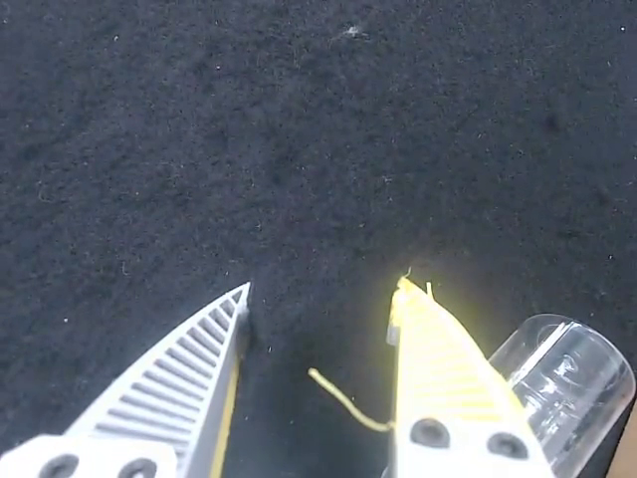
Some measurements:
How far off is the topless bottle at (562, 374) from the surface at (303, 118), in centimetres? Roughly is fine. 14 cm
depth of the surface at (324, 428)
In centimetres, please. Roughly is fine. 16 cm
Which has the larger depth value, the surface at (102, 100) or the topless bottle at (562, 374)? the surface at (102, 100)
Does the surface at (303, 118) appear deeper in the image than the surface at (522, 436)? yes
From the camera's viewpoint, is the surface at (307, 128) closer in than the surface at (302, 361)? no
